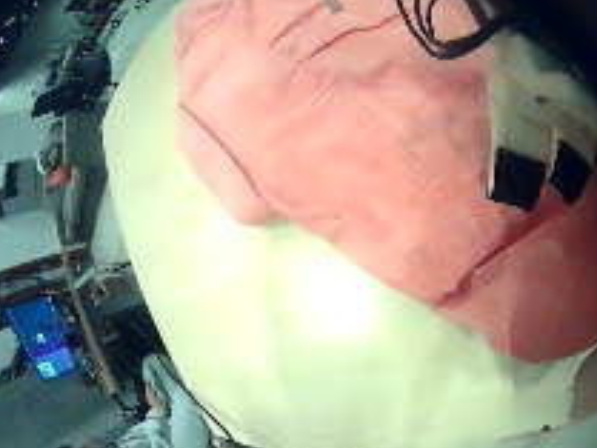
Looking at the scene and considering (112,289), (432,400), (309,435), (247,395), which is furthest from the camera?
(112,289)

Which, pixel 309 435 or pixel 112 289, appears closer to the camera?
pixel 309 435

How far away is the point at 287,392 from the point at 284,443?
0.107m

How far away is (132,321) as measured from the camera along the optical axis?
1.394 m

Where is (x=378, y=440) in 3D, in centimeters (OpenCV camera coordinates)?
(8.9, 19.8, 12.8)

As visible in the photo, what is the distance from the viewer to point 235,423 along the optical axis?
0.725 ft

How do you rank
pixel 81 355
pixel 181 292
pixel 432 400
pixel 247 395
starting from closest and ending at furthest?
pixel 432 400
pixel 247 395
pixel 181 292
pixel 81 355

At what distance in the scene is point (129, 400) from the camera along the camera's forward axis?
1.174 metres

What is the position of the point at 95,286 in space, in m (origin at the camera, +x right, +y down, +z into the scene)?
(-2.536, 0.560, 1.907)

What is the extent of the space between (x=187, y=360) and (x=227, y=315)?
16.1 centimetres

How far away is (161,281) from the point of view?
279 mm

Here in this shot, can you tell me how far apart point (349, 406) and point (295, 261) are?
0.480 ft

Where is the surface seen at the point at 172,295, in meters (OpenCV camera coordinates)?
(-0.183, 0.093, 0.265)

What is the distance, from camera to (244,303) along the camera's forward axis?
20.1 cm

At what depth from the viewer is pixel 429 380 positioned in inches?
4.69

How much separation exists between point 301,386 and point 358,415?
6.4 centimetres

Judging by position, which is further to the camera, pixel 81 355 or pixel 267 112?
pixel 81 355

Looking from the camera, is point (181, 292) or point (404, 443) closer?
point (404, 443)

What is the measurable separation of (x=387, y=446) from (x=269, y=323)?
177 mm

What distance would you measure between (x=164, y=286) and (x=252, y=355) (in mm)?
182

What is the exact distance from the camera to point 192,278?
23.8 cm

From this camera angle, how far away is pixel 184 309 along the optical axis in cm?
25.4

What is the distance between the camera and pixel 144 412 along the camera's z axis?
869 millimetres
